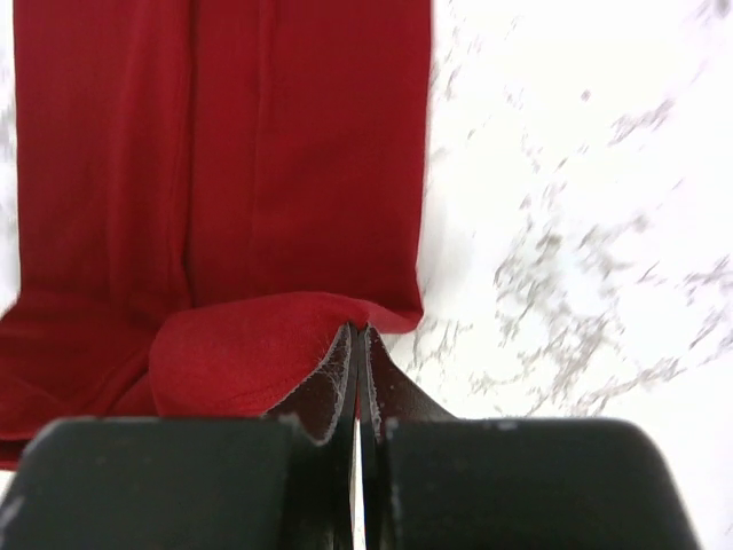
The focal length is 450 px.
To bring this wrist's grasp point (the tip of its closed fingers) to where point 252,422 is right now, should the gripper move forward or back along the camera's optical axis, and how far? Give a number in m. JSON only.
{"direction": "back", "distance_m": 0.114}

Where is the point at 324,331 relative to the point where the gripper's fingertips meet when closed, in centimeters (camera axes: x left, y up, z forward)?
(1.6, -0.5, 5.8)

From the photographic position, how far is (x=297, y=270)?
26.8cm

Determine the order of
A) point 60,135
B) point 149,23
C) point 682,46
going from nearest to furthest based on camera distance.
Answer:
point 682,46, point 149,23, point 60,135

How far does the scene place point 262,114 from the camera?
0.260 m

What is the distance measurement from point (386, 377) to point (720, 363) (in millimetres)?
246

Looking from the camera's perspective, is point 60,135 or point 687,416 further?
point 60,135

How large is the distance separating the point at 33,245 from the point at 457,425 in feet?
1.126

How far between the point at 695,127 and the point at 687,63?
34 mm

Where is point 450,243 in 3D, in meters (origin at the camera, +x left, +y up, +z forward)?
(-0.050, 0.019, 0.260)

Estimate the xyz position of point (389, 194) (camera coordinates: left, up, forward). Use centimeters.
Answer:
(-1.5, 4.7, 25.7)

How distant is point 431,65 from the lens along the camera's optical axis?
0.253 meters

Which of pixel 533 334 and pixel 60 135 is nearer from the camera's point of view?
pixel 533 334

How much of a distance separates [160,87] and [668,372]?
33.7 centimetres

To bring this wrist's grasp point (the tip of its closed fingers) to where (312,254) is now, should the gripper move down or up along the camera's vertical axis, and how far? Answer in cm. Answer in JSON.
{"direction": "up", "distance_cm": 3.3}

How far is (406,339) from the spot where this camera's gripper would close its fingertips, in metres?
0.122

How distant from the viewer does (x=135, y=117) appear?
0.265 m

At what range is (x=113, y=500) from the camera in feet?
0.101

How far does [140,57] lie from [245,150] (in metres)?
0.081

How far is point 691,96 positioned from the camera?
9.36 inches

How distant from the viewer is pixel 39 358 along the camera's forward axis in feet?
0.887

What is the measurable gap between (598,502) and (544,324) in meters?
0.244

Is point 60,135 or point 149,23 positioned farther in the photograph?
point 60,135

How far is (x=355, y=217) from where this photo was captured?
0.855 ft

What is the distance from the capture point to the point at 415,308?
10.22 inches

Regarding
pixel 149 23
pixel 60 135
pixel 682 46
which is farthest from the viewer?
pixel 60 135

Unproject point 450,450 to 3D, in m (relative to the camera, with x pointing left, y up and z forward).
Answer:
(-0.006, -0.013, 0.033)
